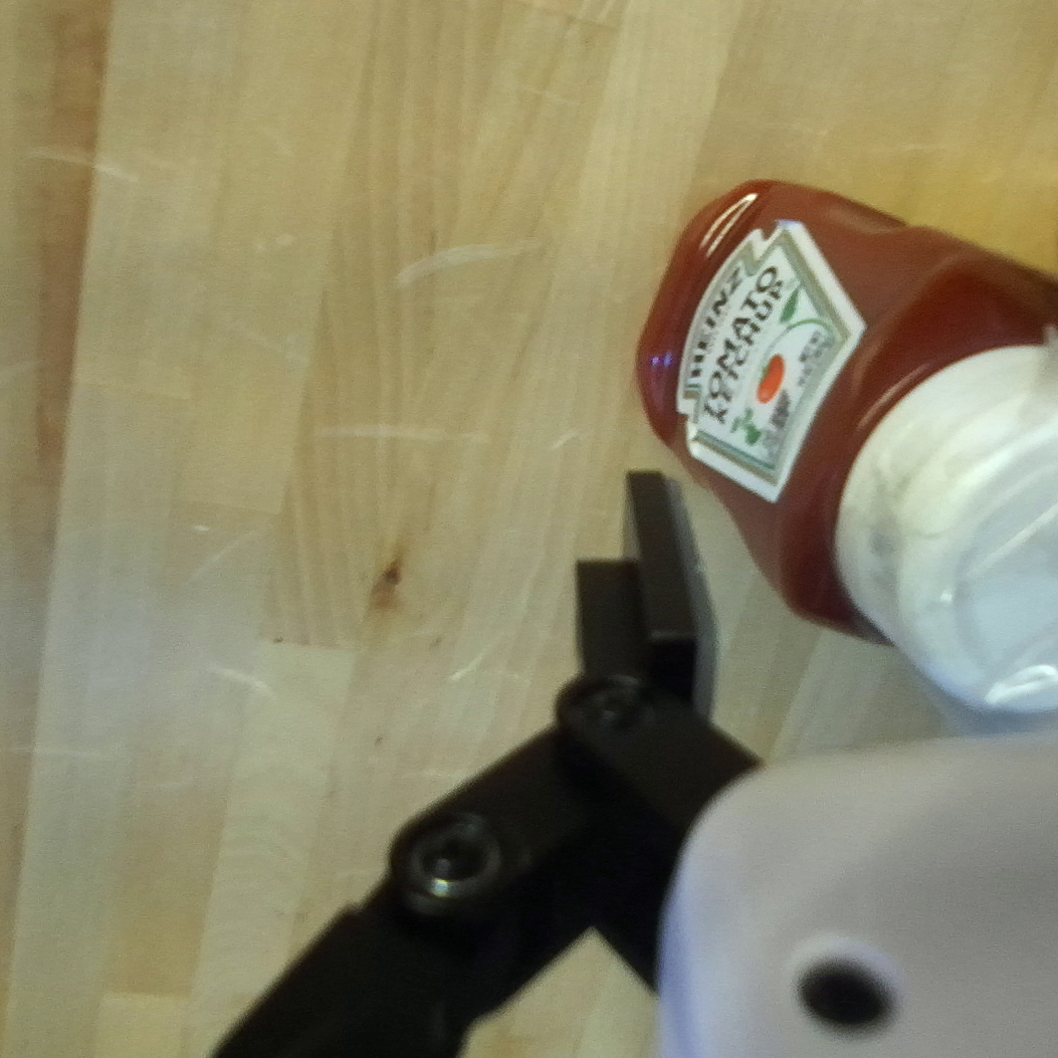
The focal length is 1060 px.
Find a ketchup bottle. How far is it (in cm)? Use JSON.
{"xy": [968, 486], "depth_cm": 14.8}
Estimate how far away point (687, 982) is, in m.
0.07
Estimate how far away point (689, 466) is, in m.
0.26
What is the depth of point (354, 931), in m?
0.09
